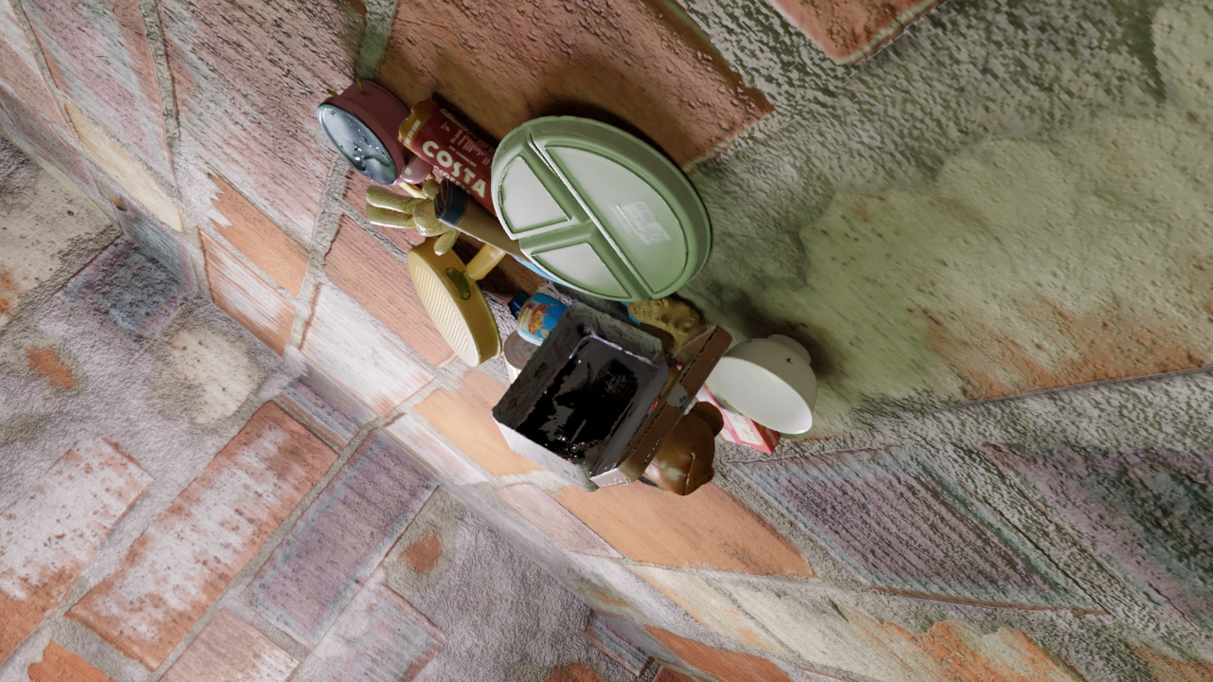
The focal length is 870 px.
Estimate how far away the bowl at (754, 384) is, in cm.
87.9
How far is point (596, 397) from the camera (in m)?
0.85
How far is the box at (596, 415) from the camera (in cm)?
120.3
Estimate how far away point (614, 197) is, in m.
0.83
